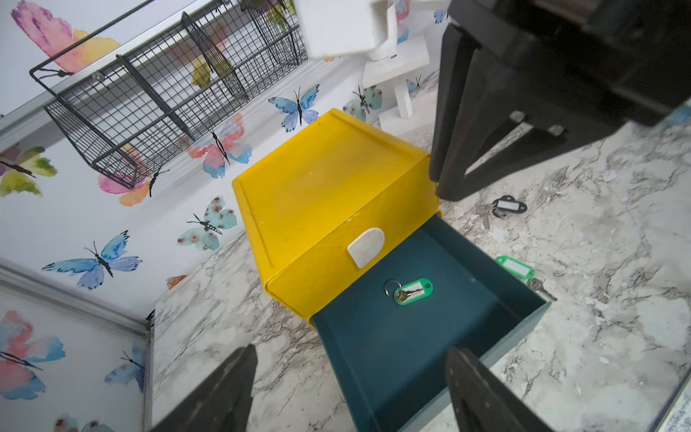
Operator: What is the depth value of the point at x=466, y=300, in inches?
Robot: 10.6 in
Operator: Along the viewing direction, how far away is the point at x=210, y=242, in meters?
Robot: 0.644 m
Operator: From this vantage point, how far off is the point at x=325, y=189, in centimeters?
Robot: 24.5 cm
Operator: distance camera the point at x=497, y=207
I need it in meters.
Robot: 0.403 m
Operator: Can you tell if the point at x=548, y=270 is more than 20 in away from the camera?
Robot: no
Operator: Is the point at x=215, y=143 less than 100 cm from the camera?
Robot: yes
